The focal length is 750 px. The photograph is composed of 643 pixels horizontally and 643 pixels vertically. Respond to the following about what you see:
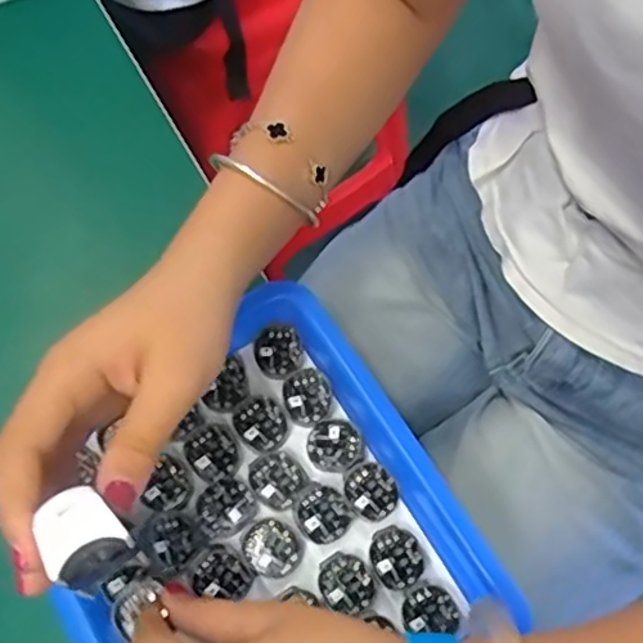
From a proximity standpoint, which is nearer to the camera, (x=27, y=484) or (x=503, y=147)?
(x=27, y=484)

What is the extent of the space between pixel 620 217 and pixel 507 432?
0.626 ft

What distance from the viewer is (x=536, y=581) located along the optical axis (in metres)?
0.460

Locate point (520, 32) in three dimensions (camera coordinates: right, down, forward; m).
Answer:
(0.208, -0.299, 0.765)

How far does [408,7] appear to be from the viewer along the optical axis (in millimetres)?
375

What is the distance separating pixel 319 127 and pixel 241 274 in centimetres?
8.4

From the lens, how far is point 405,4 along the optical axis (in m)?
0.374

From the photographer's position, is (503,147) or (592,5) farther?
(503,147)

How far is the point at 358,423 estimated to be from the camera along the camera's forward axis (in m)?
0.388

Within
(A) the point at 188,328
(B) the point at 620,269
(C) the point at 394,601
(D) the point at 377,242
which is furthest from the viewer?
(D) the point at 377,242

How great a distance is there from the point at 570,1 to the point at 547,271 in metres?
0.203

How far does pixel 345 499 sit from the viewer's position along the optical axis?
35.8cm

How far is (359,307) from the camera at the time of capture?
1.729 feet

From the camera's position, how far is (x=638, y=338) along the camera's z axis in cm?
41.4

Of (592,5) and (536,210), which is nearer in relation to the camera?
(592,5)

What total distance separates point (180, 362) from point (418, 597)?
0.157 metres

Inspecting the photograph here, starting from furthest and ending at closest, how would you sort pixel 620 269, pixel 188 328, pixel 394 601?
pixel 620 269 > pixel 394 601 > pixel 188 328

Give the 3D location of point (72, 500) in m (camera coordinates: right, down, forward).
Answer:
(-0.085, 0.062, 0.264)

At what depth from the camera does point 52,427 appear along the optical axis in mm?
275

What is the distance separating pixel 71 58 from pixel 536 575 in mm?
464

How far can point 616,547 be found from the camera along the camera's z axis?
0.467 meters

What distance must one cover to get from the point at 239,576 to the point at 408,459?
9.9 cm

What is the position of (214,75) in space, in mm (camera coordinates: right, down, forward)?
(-111, -259, 806)
